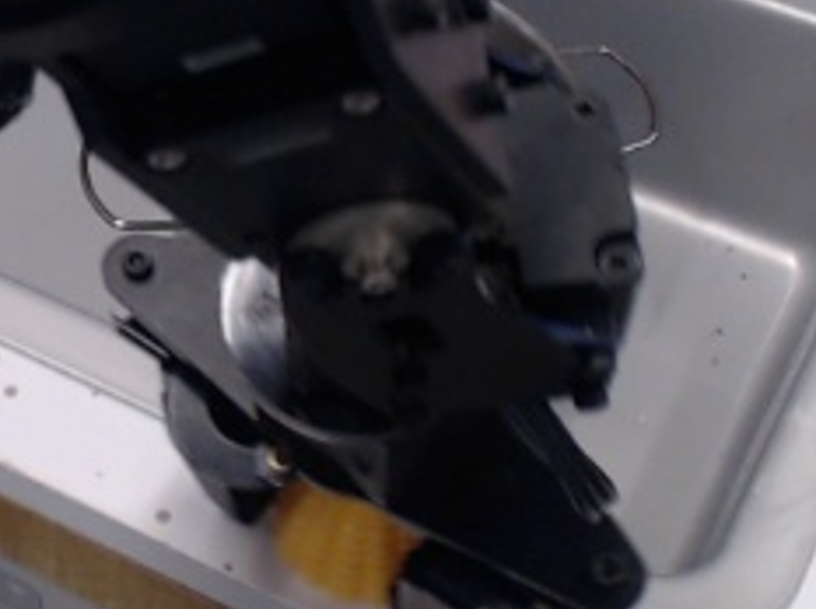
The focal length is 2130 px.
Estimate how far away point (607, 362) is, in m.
0.280
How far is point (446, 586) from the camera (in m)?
0.350
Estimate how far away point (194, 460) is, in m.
0.385
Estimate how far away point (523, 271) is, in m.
0.275
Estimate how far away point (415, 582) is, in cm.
35.4
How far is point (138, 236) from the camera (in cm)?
36.9
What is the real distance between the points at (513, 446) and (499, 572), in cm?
2.2
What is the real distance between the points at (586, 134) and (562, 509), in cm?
8.3
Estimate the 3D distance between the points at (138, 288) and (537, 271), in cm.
10.3
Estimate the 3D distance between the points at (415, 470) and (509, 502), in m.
0.016
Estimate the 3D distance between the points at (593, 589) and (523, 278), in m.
0.083
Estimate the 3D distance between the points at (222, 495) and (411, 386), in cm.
12.5
